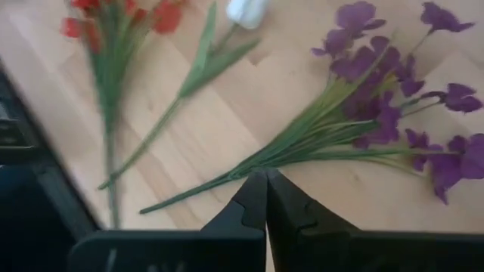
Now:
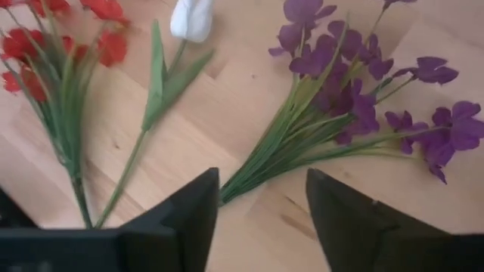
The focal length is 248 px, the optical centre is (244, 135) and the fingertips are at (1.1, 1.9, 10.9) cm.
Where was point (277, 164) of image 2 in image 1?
[294, 153]
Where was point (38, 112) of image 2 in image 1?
[88, 61]
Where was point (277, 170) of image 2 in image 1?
[294, 159]
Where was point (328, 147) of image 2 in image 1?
[346, 148]
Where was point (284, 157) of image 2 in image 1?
[302, 148]
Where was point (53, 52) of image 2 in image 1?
[115, 9]
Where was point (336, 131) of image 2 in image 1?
[356, 134]
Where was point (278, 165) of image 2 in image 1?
[295, 155]
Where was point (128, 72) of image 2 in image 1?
[176, 43]
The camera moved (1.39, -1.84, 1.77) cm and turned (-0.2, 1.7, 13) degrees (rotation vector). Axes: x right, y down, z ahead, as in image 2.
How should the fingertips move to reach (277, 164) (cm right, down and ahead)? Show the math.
Match in image 1: (294, 153)
Lens distortion: small
Without the rotation = (294, 153) rotated by (0.2, -1.7, -13) degrees = (289, 141)
Parallax in y = 141 - 164 = -23 px
Pixels from centre = 141 - 135 = 6 px
Depth = (focal length * move down - pixels from centre * move ahead) / parallax = (248 * (-1.84) - 6 * 1.77) / (-23) = (-456.32 - 10.62) / (-23) = -466.94 / (-23) = 20.3 cm
Right of the camera = (x - centre x) * depth / focal length = (277 - 244) * 20.3 / 248 = 2.7 cm
Down from the camera = (y - centre y) * depth / focal length = (164 - 135) * 20.3 / 248 = 2.4 cm
Offset = (right, down, depth) - fingertips = (2.7, 2.4, 20.3) - (1.1, 1.9, 10.9) = (1.6, 0.5, 9.4) cm
Between the fingers? no
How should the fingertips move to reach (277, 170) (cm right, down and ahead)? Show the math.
Match in image 1: (294, 159)
Lens distortion: small
Without the rotation = (294, 159) rotated by (0.2, -1.7, -13) degrees = (290, 147)
Parallax in y = 147 - 170 = -23 px
Pixels from centre = 147 - 135 = 12 px
Depth = (focal length * move down - pixels from centre * move ahead) / parallax = (248 * (-1.84) - 12 * 1.77) / (-23) = (-456.32 - 21.24) / (-23) = -477.56 / (-23) = 20.8 cm
Right of the camera = (x - centre x) * depth / focal length = (277 - 244) * 20.8 / 248 = 2.8 cm
Down from the camera = (y - centre y) * depth / focal length = (170 - 135) * 20.8 / 248 = 2.9 cm
Offset = (right, down, depth) - fingertips = (2.8, 2.9, 20.8) - (1.1, 1.9, 10.9) = (1.7, 1.0, 9.9) cm
Between the fingers? no
